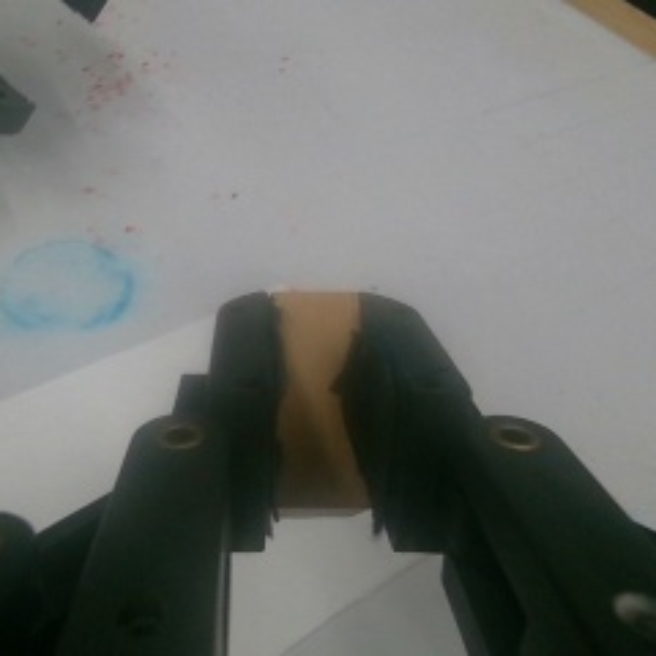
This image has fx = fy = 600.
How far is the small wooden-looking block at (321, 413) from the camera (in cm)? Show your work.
True size ≈ 3.5 cm
Endpoints: (318, 292), (324, 514)
Size in the image = √((324 - 318)² + (514 - 292)²) = 222 px
Distance = focal length × true size / size in the image = 600 × 3.5 / 222 = 9.5 cm
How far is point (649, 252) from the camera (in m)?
0.266
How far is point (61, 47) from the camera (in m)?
0.315
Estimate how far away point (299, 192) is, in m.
0.265
